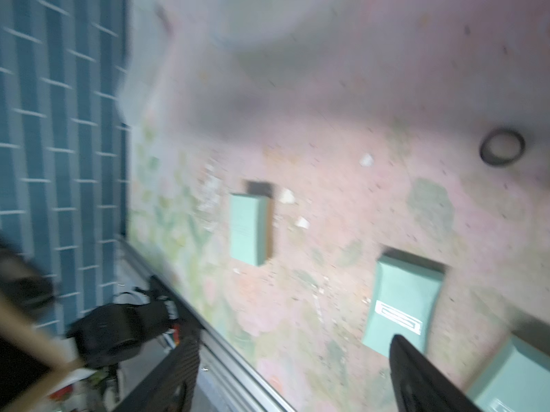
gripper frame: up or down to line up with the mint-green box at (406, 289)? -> Down.
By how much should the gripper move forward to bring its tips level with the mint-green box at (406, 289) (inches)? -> ~3.3 inches.
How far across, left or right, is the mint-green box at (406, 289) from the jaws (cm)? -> 9.8 centimeters to the right.
